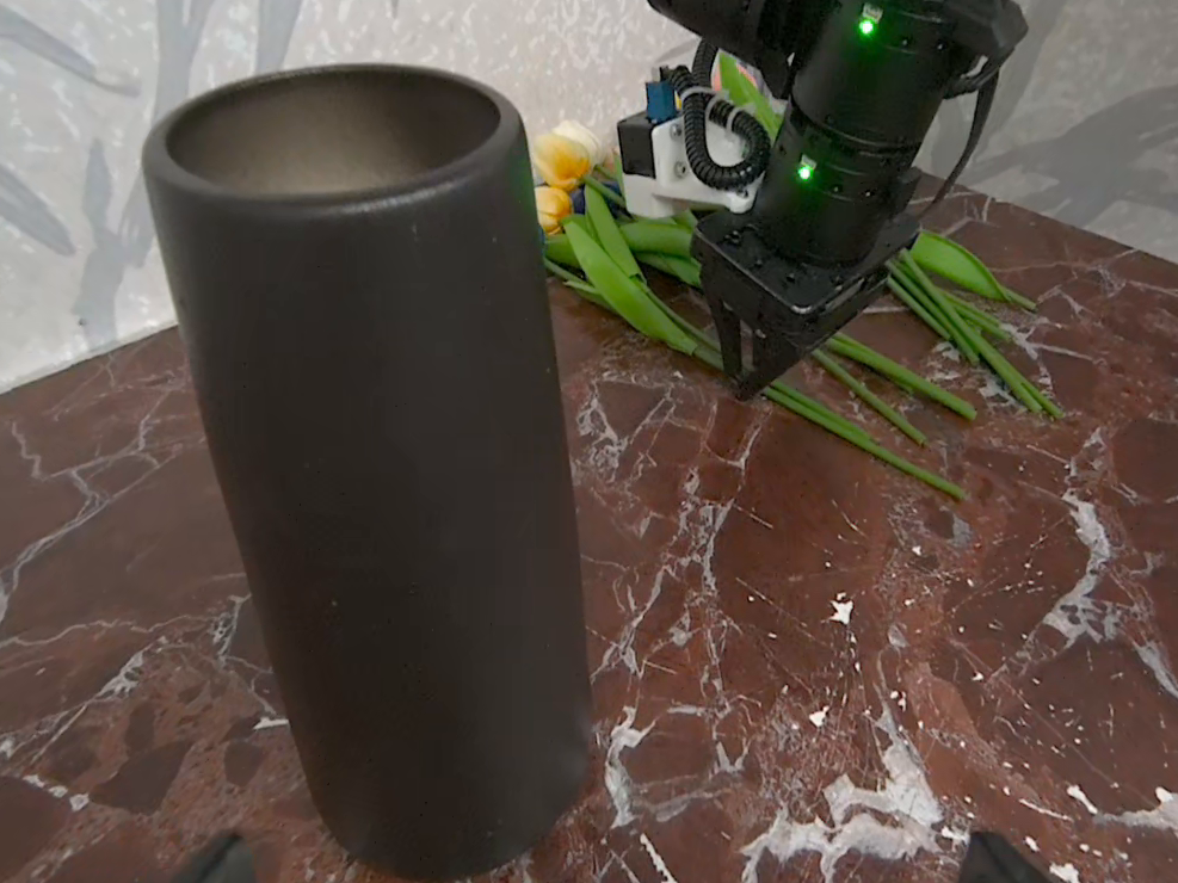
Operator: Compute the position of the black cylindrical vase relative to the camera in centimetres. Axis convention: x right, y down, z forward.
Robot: [-4.5, 1.6, 16.7]
